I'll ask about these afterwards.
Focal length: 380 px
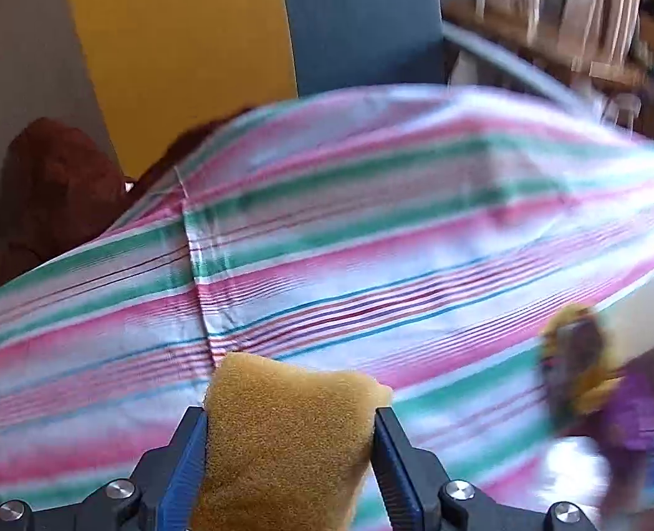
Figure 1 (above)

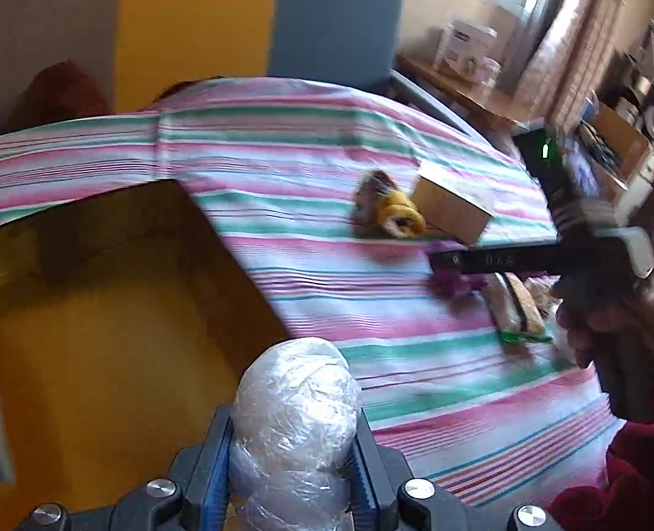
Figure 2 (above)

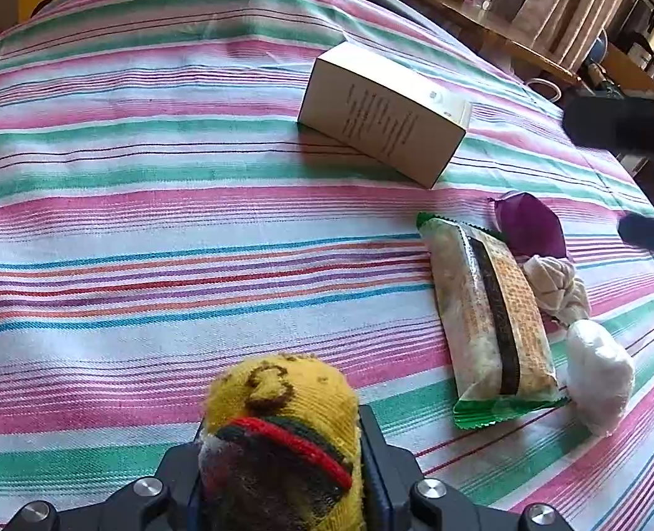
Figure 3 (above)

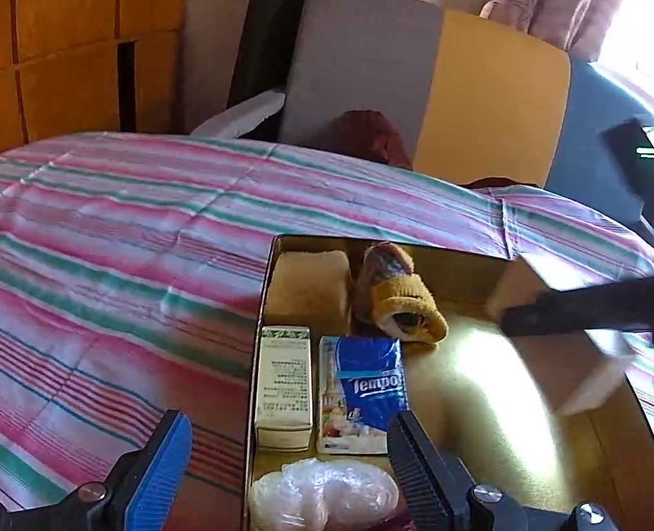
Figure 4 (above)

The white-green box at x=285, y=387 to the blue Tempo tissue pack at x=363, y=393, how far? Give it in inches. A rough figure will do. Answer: 2 inches
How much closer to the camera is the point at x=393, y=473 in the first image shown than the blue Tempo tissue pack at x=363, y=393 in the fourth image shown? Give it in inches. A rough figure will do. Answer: 5 inches
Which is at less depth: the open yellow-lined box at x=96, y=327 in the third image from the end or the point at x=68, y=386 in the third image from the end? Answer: the point at x=68, y=386 in the third image from the end
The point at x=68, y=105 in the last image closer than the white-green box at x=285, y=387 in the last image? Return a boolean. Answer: false
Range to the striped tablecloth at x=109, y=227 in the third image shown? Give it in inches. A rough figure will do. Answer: 6 inches
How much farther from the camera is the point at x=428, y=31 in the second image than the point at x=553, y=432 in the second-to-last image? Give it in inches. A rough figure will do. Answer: 43 inches
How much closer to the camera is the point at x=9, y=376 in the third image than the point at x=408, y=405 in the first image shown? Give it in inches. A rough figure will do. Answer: 4 inches
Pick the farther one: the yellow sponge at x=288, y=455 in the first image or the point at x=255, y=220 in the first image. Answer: the point at x=255, y=220 in the first image
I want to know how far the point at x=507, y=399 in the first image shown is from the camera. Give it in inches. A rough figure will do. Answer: 8 inches
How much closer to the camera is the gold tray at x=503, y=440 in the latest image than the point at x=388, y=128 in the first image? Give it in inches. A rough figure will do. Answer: 3 inches
